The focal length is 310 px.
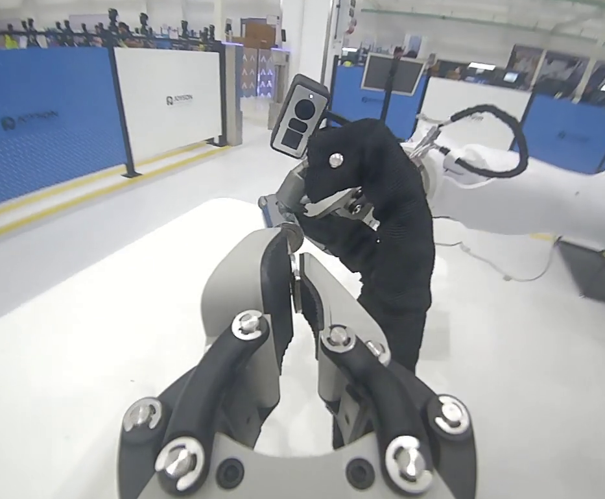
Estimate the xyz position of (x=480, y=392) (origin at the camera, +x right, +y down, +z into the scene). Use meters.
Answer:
(0.647, 0.520, 1.113)

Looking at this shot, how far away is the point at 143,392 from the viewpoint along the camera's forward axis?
13.36 inches

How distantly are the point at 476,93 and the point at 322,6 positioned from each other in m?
2.117

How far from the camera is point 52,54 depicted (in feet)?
6.459

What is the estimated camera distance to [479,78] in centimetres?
396.9

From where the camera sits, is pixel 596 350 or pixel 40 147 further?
pixel 40 147

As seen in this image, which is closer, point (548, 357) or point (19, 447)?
point (19, 447)

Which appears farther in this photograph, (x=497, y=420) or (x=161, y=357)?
(x=497, y=420)

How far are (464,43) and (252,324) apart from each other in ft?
18.328

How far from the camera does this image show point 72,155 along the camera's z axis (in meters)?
2.320

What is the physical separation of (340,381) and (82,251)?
2.140 meters

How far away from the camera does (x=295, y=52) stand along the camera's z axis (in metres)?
4.052

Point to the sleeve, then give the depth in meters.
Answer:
(385, 235), 0.176 meters

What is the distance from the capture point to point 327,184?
171 millimetres

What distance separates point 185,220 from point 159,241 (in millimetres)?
94

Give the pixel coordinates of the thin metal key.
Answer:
(294, 235)

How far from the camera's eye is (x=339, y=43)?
12.848ft

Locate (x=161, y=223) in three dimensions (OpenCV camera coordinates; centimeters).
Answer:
(-97.9, -17.9, 210.9)

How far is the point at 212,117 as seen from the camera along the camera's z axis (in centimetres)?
346.9
